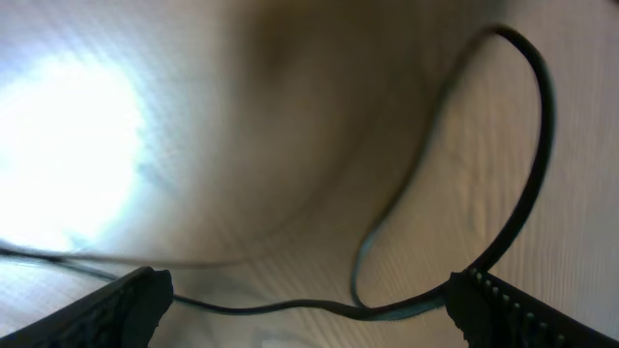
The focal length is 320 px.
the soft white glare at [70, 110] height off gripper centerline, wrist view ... Up 3.1 cm.
